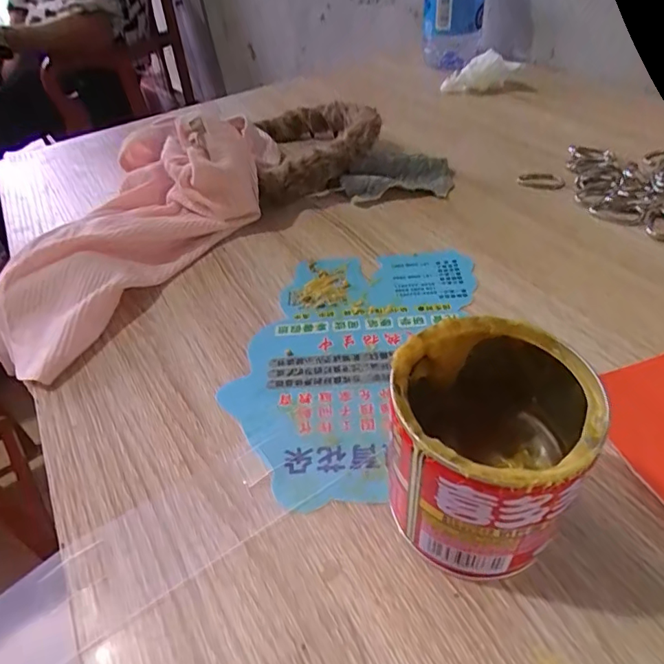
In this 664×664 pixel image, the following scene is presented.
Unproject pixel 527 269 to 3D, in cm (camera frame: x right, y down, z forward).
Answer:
(12.2, -3.9, 30.6)

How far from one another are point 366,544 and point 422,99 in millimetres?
760

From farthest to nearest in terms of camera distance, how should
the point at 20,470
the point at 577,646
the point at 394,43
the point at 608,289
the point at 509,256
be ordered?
the point at 20,470, the point at 394,43, the point at 509,256, the point at 608,289, the point at 577,646

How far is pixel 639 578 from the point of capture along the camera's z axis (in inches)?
6.78

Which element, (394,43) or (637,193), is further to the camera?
(394,43)

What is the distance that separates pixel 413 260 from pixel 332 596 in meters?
0.21

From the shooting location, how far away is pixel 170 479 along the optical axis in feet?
0.71

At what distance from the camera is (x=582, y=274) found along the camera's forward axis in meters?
0.30

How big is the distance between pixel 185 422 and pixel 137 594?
3.00 inches

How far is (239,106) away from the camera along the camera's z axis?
64.2 centimetres

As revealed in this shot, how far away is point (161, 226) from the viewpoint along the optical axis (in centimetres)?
33.5

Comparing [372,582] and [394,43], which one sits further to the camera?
[394,43]

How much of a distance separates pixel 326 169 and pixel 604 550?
301 mm

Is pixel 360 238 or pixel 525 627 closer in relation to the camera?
pixel 525 627

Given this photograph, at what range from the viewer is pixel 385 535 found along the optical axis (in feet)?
0.62

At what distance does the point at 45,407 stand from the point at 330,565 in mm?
169

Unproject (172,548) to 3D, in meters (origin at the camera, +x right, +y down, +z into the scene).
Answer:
(-0.063, 0.085, 0.193)

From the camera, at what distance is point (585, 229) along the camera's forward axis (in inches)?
13.01

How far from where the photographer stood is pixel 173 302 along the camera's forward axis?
1.008 ft

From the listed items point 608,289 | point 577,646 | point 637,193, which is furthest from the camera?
point 637,193

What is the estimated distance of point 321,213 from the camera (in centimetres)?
37.3

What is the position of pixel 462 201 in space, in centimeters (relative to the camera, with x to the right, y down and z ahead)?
(9.9, -9.9, 37.4)

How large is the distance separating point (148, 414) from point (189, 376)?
0.092ft
